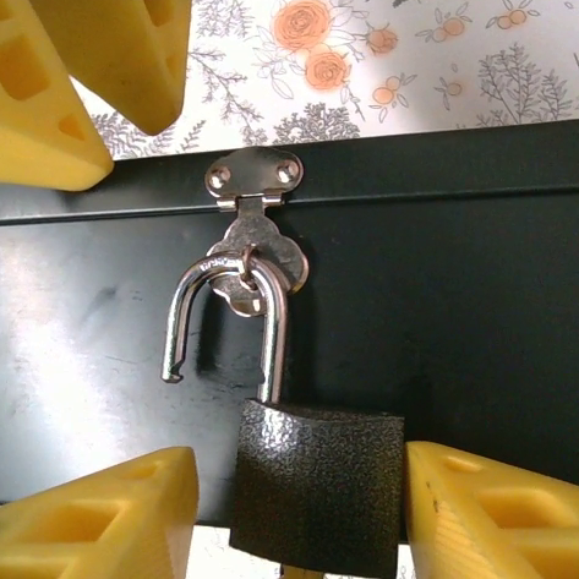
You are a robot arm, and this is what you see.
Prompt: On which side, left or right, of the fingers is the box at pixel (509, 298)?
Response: right

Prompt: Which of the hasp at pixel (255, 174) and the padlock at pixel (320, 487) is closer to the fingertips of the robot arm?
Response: padlock

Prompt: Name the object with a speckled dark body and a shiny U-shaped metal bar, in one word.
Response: Padlock

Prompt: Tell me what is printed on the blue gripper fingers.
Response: The gripper fingers are yellow rather than blue, and no print is visible on them.

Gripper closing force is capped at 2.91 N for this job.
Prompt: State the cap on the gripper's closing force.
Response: The gripper's closing force is capped at 2.91 N.

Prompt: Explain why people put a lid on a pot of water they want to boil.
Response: A lid traps heat and steam, so the water boils sooner.

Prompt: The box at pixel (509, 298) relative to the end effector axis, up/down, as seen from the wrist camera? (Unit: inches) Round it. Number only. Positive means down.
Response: -1

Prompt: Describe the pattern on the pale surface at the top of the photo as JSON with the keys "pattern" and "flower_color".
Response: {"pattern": "floral", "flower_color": "orange"}

